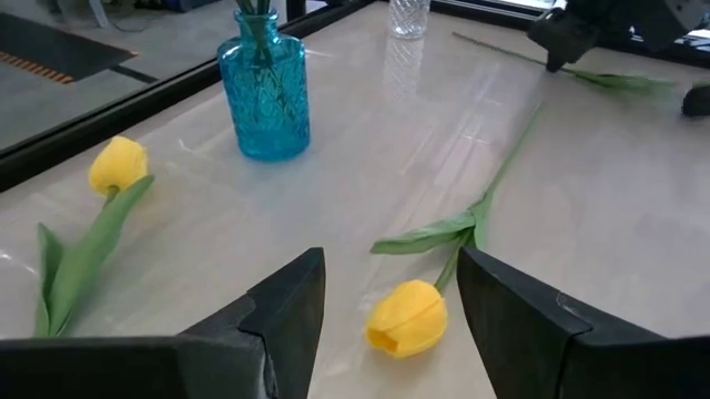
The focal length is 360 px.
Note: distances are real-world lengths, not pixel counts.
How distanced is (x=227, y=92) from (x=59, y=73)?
2.438 meters

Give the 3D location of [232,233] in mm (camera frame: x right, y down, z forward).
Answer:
(-86, 21, 244)

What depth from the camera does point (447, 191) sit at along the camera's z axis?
0.280m

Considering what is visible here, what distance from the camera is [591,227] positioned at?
0.257 metres

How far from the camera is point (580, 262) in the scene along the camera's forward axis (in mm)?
235

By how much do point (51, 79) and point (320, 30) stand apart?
2.228 meters

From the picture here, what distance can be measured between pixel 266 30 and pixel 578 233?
0.848 feet

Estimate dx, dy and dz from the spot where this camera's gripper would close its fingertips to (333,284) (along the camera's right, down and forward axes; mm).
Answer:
(-25, 30, 108)

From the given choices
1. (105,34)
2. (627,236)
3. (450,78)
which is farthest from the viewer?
(105,34)

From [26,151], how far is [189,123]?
0.394ft

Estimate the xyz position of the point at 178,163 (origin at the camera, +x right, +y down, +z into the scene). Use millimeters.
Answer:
(-148, -32, 294)

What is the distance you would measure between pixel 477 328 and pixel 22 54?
305.5 cm

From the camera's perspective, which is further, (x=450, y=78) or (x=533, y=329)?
(x=450, y=78)

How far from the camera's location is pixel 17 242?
234 millimetres

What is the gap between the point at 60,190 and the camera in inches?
10.58

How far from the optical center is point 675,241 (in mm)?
250

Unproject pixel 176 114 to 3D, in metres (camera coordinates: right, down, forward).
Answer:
(-0.176, -0.085, 0.345)

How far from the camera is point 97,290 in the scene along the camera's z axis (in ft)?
0.690

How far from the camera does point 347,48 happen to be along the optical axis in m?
0.469

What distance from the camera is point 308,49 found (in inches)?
18.24

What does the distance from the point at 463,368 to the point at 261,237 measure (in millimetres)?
147

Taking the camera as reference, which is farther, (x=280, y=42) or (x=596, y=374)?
(x=280, y=42)

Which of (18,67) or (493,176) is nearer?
(493,176)

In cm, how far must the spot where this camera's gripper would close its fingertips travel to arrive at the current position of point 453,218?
13.7

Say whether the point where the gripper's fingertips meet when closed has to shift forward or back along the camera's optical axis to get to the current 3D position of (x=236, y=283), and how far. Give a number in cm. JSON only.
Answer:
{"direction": "forward", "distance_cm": 10.7}

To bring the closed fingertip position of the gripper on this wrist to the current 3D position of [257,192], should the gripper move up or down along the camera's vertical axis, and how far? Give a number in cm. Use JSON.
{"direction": "up", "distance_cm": 2.7}

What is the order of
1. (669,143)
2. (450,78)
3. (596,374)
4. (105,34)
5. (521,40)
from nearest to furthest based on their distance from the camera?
(596,374) → (669,143) → (450,78) → (521,40) → (105,34)
